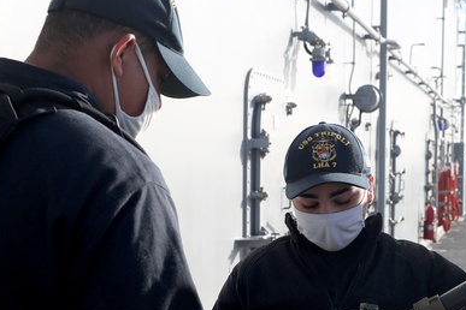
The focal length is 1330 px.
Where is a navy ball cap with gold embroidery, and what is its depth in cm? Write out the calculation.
Pixel: (325, 159)
Edges: (284, 166), (365, 153)
Size in the image = √((365 - 284)² + (166 - 153)²) = 82 px
Actual size ≈ 15.3 cm
Depth = focal length · actual size / size in the image = 1330 · 15.3 / 82 = 248.2 cm
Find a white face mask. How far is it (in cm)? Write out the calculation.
Pixel: (149, 101)
Edges: (134, 42), (135, 138)
Size in the image = √((135 - 134)² + (138 - 42)²) = 96 px
Actual size ≈ 14.6 cm
Depth = focal length · actual size / size in the image = 1330 · 14.6 / 96 = 202.3 cm
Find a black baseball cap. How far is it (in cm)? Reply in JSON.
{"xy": [135, 15], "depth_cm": 191.3}
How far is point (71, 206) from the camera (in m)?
1.717
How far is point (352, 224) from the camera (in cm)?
247.2
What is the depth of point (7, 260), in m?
1.717
